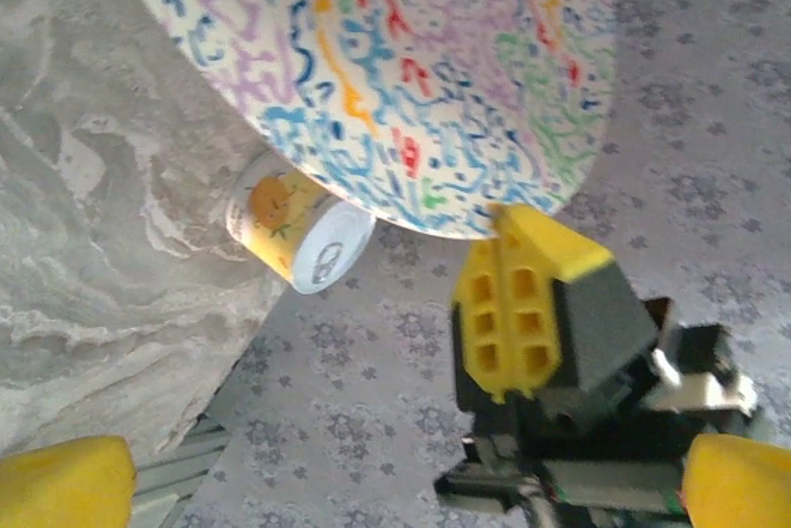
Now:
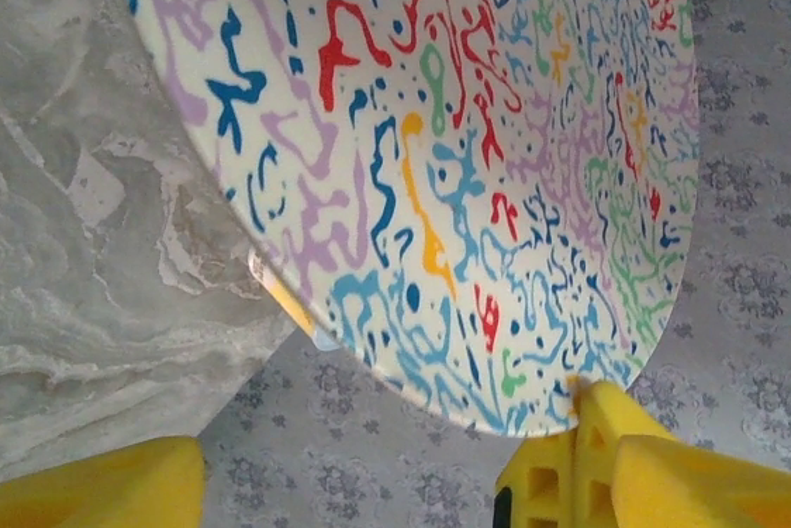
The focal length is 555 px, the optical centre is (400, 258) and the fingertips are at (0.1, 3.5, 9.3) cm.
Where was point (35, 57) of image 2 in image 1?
[12, 52]
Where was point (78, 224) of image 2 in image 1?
[70, 197]
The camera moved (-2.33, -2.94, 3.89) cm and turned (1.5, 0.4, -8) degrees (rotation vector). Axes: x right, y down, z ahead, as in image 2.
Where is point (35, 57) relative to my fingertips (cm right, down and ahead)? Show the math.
Match in image 1: (12, 52)
Lens distortion: small
Corrected for the turn = (12, 52) rotated by (-1.5, -0.4, 8) degrees = (42, 16)
Disparity in y = 16 - 57 = -41 px
Pixels from centre = 16 - 258 = -242 px
Depth = (focal length * move down - pixels from centre * move ahead) / disparity = (555 * (-2.94) - (-242) * 3.89) / (-41) = (-1631.7 - (-941.38)) / (-41) = -690.32 / (-41) = 16.8 cm
Right of the camera: about -11.2 cm
Down from the camera: about -6.2 cm
From the fingertips = (right, down, depth) - fingertips = (-11.2, -6.2, 16.8) - (0.1, 3.5, 9.3) = (-11.3, -9.7, 7.5) cm
Would the fingertips close on that exact spot? no
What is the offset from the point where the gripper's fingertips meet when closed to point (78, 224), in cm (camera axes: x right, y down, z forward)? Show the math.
Match in image 1: (70, 197)
Lens distortion: small
Corrected for the turn = (70, 197) rotated by (-1.5, -0.4, 8) degrees = (77, 166)
Disparity in y = 166 - 224 = -58 px
Pixels from centre = 166 - 258 = -92 px
Depth = (focal length * move down - pixels from centre * move ahead) / disparity = (555 * (-2.94) - (-92) * 3.89) / (-58) = (-1631.7 - (-357.88)) / (-58) = -1273.82 / (-58) = 22.0 cm
Right of the camera: about -13.0 cm
Down from the camera: about -1.4 cm
From the fingertips = (right, down, depth) - fingertips = (-13.0, -1.4, 22.0) - (0.1, 3.5, 9.3) = (-13.1, -4.9, 12.7) cm
Would the fingertips close on that exact spot? no
